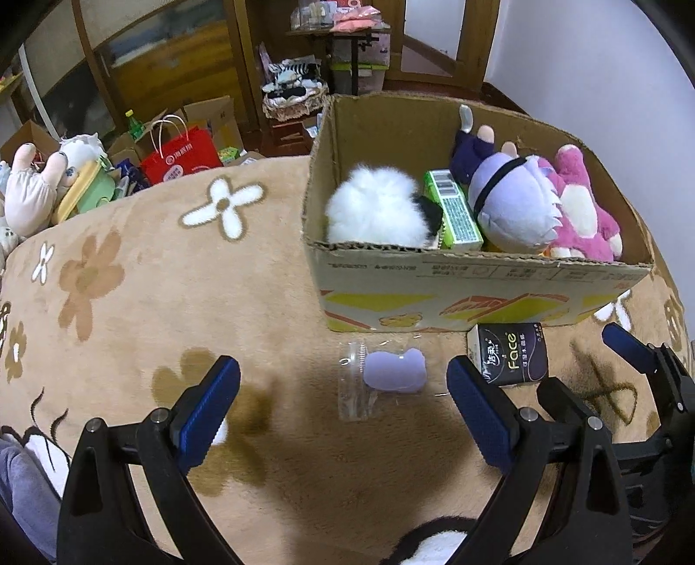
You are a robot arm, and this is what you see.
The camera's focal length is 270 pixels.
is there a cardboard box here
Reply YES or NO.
YES
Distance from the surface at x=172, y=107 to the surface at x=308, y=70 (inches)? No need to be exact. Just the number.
26
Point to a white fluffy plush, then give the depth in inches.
x=372, y=212, 5 inches
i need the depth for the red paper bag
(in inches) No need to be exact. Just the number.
24
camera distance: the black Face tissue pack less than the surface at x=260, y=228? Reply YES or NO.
YES
